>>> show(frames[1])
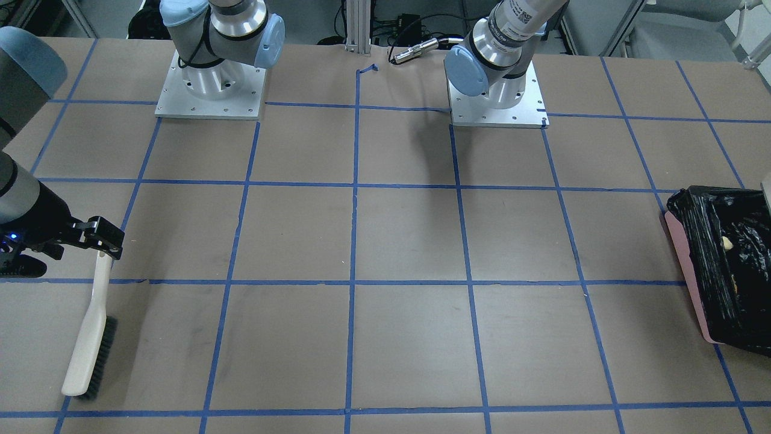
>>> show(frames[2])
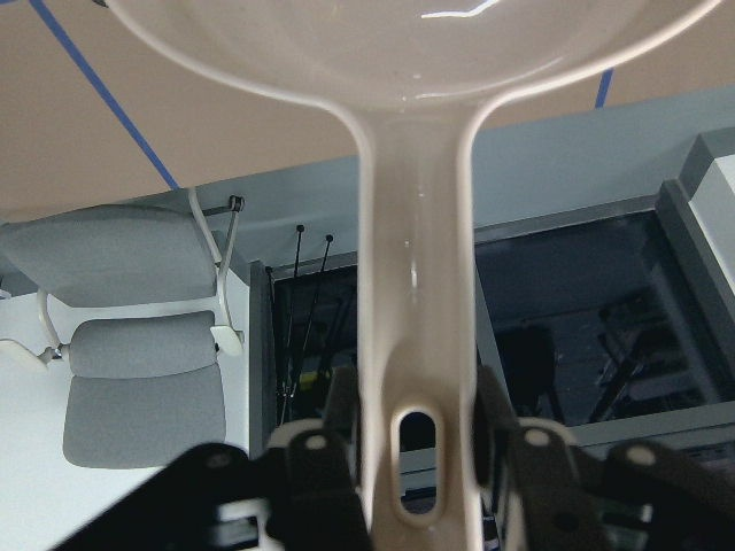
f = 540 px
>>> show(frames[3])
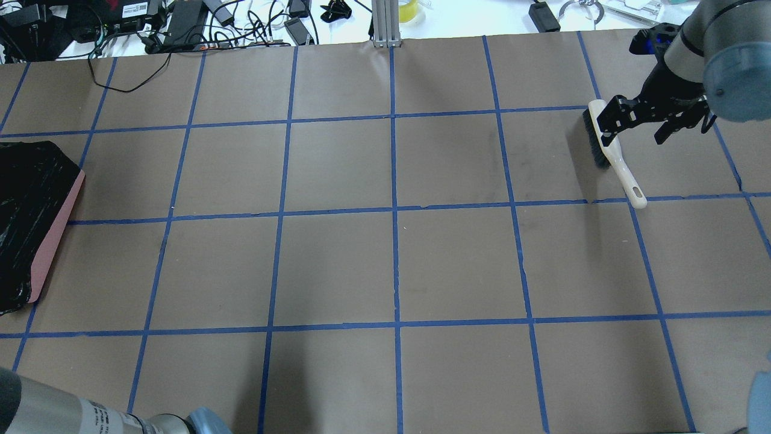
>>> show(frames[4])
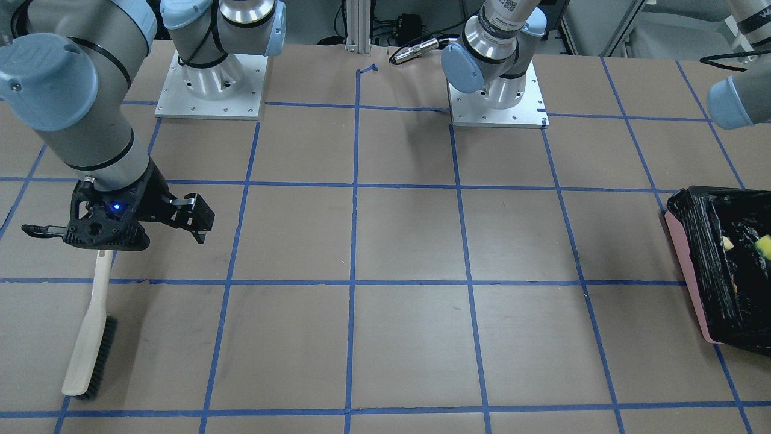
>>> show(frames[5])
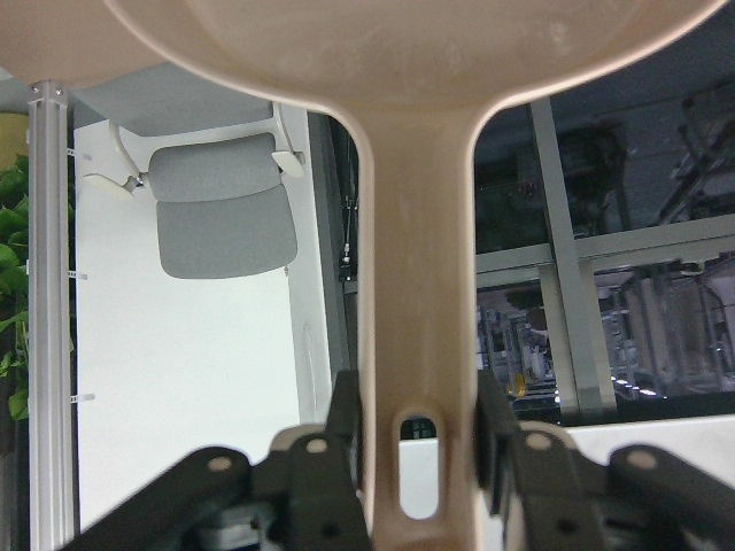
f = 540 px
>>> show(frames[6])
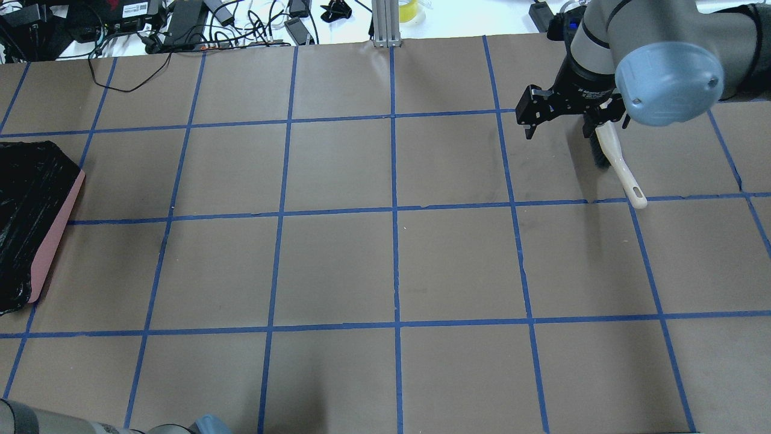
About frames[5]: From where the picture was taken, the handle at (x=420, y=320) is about 132 mm away.
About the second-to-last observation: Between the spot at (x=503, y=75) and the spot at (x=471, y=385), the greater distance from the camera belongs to the spot at (x=503, y=75).
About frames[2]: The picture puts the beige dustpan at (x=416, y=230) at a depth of 140 mm.
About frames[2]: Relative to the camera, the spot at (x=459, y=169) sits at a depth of 141 mm.
